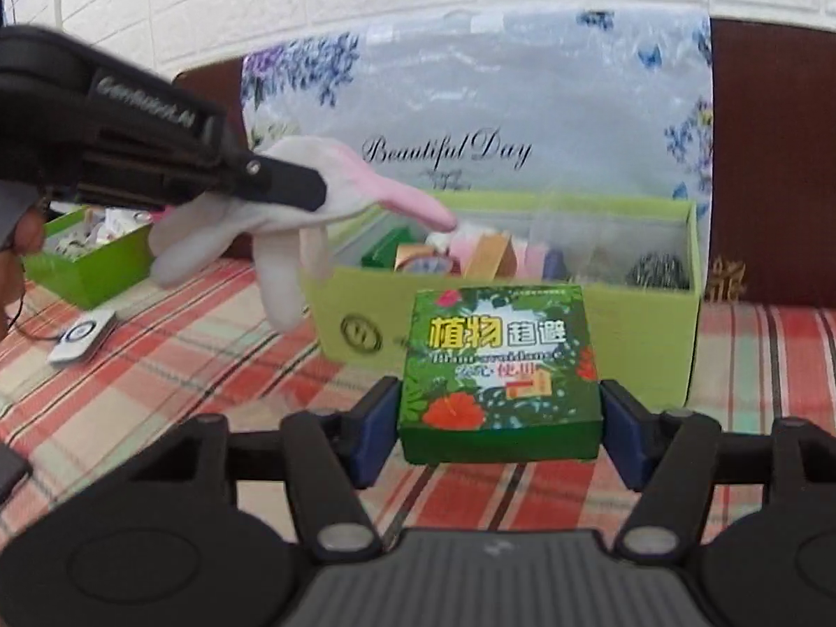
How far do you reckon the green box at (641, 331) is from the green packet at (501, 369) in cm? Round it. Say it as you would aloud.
eighteen centimetres
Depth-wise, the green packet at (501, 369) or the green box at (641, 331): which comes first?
the green packet
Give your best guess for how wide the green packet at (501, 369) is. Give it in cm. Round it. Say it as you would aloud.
five centimetres
